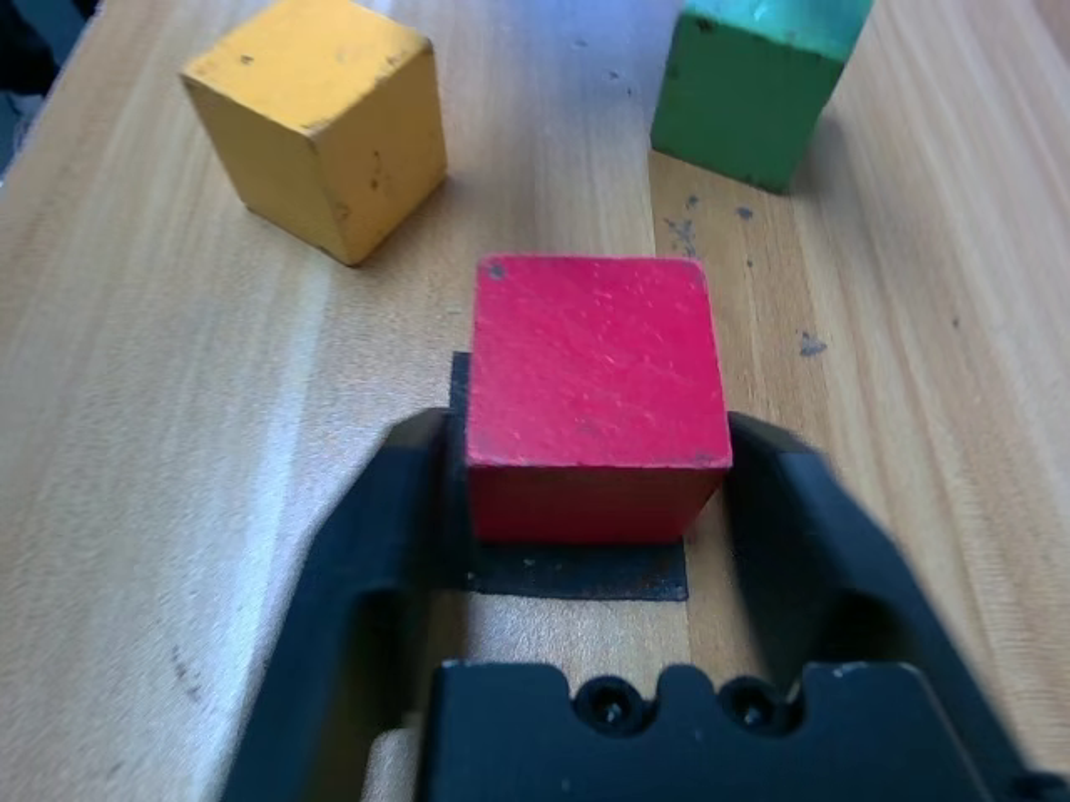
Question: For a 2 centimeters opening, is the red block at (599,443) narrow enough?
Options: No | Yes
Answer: No

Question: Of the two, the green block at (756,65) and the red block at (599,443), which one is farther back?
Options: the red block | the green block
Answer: the green block

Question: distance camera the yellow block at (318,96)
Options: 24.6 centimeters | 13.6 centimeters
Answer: 13.6 centimeters

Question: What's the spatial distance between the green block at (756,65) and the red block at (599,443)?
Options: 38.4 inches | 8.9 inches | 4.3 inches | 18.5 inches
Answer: 4.3 inches

